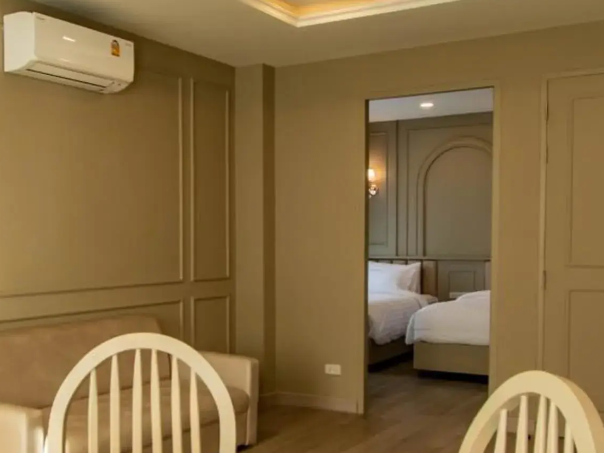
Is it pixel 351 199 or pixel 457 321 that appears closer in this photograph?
pixel 351 199

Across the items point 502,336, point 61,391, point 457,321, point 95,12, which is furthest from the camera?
point 457,321

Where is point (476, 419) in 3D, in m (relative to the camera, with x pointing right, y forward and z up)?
(0.33, 1.60, -0.38)

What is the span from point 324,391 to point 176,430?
3.77 meters

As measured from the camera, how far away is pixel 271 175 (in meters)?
5.86

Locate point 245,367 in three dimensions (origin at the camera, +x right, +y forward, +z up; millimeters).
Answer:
(-330, 4450, -796)

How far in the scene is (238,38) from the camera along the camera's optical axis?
4.93m

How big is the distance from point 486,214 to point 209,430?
5329 mm

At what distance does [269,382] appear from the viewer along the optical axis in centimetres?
587

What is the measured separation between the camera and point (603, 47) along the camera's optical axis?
4.94 metres

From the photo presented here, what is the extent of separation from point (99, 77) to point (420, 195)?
217 inches

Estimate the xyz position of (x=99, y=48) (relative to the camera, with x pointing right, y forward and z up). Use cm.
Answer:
(-107, 414, 93)

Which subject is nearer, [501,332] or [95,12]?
[95,12]

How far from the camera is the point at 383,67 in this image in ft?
18.1

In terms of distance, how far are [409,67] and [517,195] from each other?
1.10 metres

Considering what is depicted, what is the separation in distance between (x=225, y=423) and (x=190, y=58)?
3.63 metres

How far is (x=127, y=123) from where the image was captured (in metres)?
4.73

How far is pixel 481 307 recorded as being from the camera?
6.92 meters

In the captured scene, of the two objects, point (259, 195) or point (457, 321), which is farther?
point (457, 321)

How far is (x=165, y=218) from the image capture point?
16.6 ft

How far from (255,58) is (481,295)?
308 cm

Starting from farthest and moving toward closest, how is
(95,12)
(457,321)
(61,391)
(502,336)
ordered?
1. (457,321)
2. (502,336)
3. (95,12)
4. (61,391)

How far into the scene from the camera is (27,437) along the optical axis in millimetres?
2908
